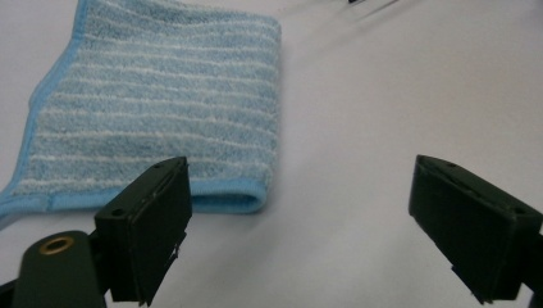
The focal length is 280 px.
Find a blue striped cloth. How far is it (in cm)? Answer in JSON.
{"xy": [159, 109], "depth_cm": 16.6}
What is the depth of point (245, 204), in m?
0.153
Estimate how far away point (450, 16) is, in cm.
28.1
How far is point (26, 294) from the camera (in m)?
0.049
